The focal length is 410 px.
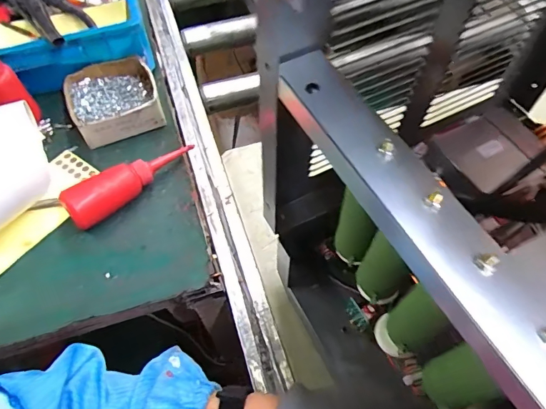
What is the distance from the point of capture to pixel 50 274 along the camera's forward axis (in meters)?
0.45

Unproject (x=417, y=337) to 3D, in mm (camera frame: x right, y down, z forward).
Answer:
(86, 79, 243)

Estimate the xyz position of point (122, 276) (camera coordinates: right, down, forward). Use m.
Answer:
(-0.165, 0.079, 0.447)

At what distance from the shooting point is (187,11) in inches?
31.55

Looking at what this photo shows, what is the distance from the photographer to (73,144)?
0.55m

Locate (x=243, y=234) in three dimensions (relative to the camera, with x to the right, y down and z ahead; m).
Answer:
(-0.036, 0.036, 0.499)

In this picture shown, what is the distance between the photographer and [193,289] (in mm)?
433

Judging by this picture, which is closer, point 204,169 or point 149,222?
point 149,222

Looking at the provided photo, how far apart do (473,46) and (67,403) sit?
0.43 meters

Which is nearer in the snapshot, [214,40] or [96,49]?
[96,49]

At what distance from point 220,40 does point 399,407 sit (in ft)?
2.15

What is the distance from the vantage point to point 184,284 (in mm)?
433

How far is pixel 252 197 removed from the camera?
52.3 centimetres

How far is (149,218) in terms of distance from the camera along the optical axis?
48.7 cm

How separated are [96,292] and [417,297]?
1.114 feet

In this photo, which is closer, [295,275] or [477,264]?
[477,264]

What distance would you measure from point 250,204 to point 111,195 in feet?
0.54

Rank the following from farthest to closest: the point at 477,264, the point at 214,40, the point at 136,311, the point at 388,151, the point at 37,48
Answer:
the point at 214,40 → the point at 37,48 → the point at 136,311 → the point at 388,151 → the point at 477,264

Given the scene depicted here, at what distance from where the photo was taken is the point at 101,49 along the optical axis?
56.0 cm

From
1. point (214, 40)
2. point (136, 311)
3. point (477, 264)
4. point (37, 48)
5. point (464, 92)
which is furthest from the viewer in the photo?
point (214, 40)

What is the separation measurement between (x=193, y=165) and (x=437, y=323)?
1.324 feet

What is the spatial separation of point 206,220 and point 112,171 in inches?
4.86

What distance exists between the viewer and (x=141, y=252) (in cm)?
46.6
